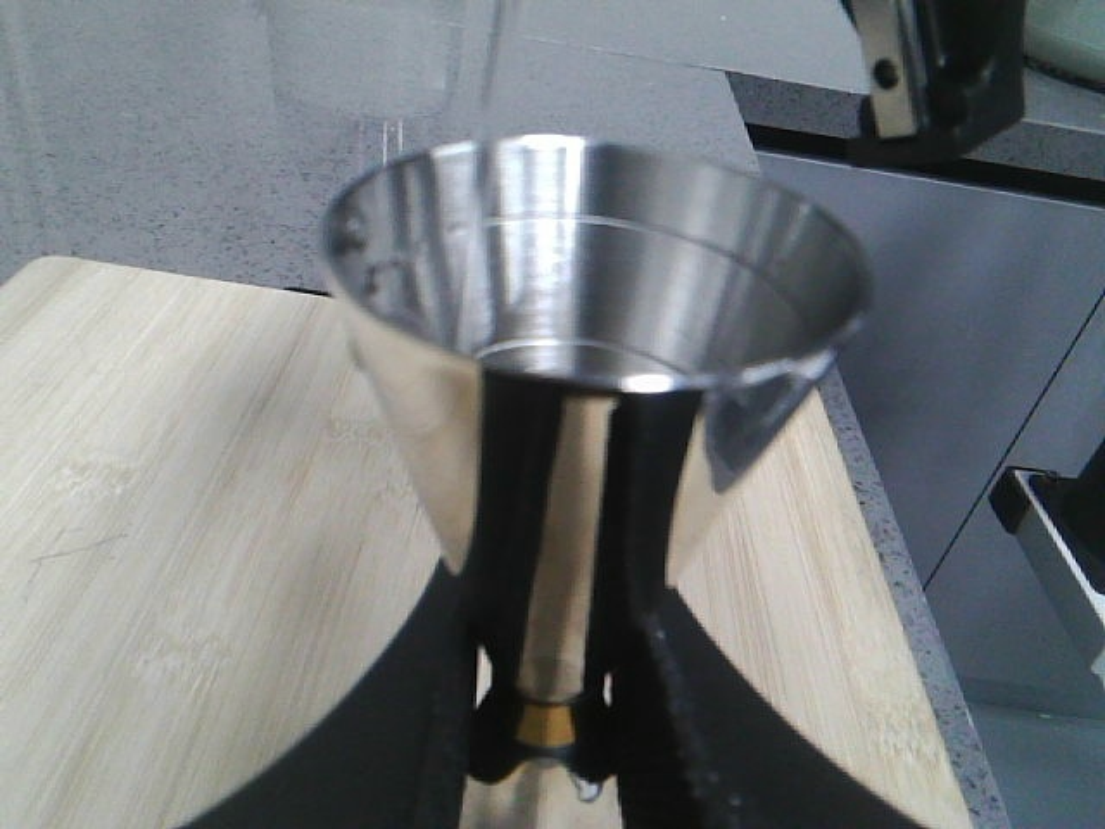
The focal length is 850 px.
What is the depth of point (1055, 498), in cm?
41.1
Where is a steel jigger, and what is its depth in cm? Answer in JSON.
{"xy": [593, 323], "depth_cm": 12.5}
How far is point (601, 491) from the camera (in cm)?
7.4
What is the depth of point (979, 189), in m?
0.74
